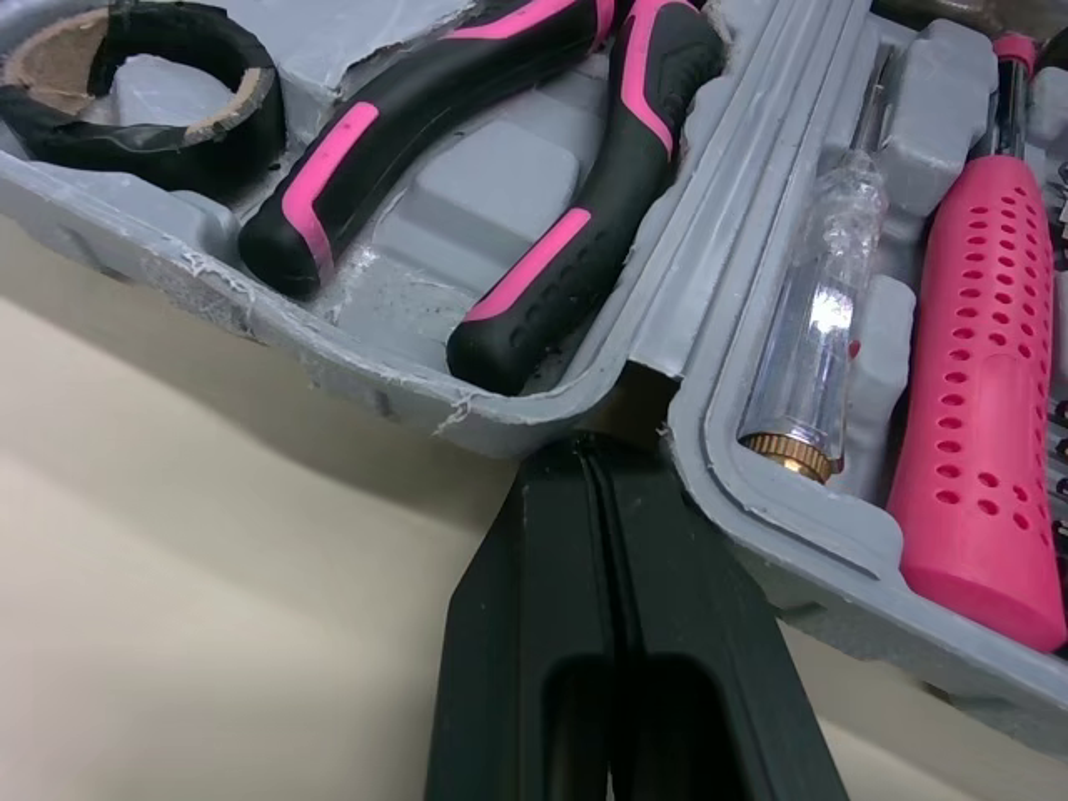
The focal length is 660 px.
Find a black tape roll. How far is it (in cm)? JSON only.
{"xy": [69, 62], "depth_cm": 10.4}
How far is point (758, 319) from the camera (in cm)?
8.9
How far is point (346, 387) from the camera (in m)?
0.084
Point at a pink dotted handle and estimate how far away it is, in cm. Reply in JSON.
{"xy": [970, 508], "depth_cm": 8.4}
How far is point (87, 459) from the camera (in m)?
0.088
